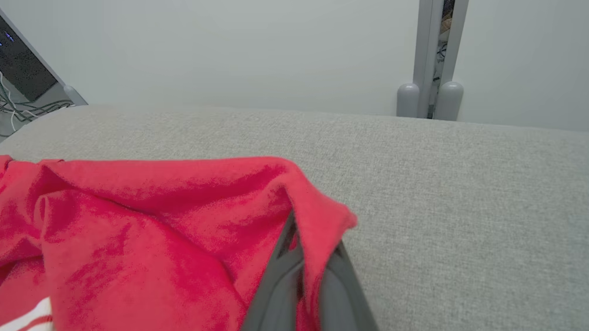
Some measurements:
<question>Looking at this photo, what's the depth of point x=63, y=72? Give it in cm.</question>
<answer>about 83.1 centimeters</answer>
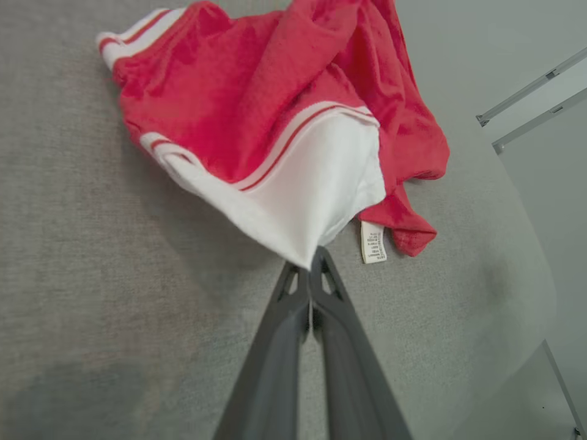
<question>Looking at this photo, what's the depth of point x=19, y=95? Give it in cm.</question>
<answer>about 12.8 centimeters</answer>
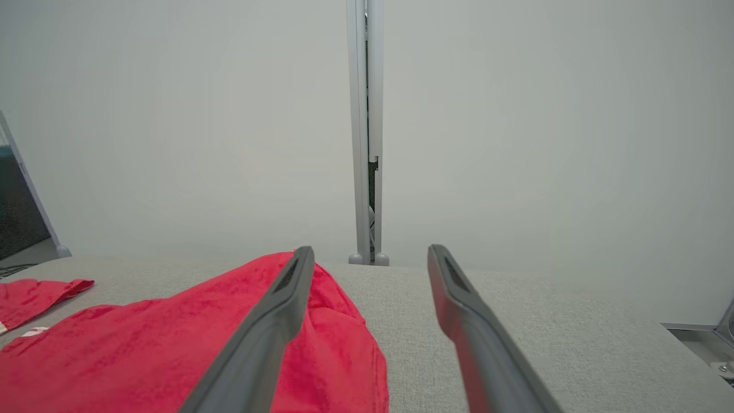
<question>Looking at this photo, what's the depth of point x=216, y=152? Give it in cm.</question>
<answer>about 69.5 centimeters</answer>
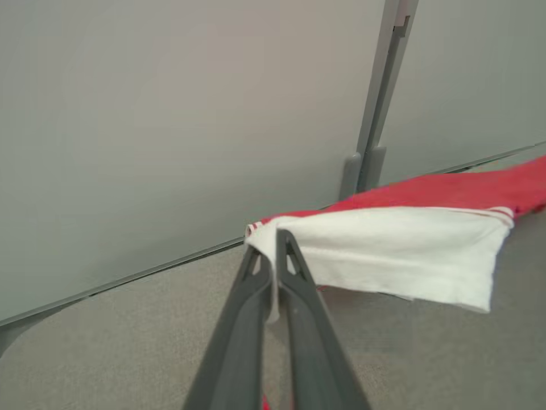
<question>Looking at this photo, what's the depth of point x=423, y=344? Give it in cm.</question>
<answer>about 25.1 centimeters</answer>
